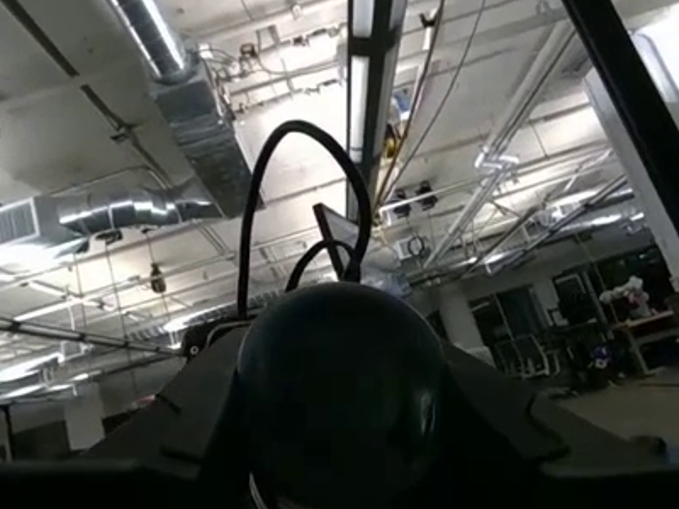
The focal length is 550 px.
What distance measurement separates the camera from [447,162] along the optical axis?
4.81 m

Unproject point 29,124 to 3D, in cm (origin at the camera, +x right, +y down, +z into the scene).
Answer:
(-175.8, -73.8, 294.0)

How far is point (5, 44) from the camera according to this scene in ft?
7.90

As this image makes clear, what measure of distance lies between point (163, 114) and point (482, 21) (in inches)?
74.55

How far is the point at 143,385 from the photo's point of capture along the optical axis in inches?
205.39

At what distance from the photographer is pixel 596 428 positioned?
7.1cm

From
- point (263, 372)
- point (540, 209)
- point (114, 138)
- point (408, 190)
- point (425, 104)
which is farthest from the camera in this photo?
point (540, 209)

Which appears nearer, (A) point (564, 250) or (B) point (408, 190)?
(B) point (408, 190)

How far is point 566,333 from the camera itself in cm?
541.6

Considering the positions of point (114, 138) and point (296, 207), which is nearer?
point (114, 138)

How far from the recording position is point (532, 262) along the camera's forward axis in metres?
5.70

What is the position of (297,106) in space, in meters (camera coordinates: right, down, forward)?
(-0.263, -0.916, 3.381)

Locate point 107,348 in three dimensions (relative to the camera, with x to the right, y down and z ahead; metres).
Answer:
(-2.274, 0.926, 5.189)

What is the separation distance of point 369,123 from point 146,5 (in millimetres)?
1121

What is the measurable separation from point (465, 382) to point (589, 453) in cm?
2.1

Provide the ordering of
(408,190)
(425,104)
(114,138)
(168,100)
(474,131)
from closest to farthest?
(168,100) → (114,138) → (425,104) → (474,131) → (408,190)

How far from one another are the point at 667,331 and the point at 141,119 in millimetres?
5086

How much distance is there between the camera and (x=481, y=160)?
4.69 meters

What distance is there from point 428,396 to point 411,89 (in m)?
3.67

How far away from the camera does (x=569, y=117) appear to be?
4.75 metres

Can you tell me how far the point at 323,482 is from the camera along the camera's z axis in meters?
0.08

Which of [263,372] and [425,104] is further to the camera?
[425,104]

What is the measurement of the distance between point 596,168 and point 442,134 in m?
2.06
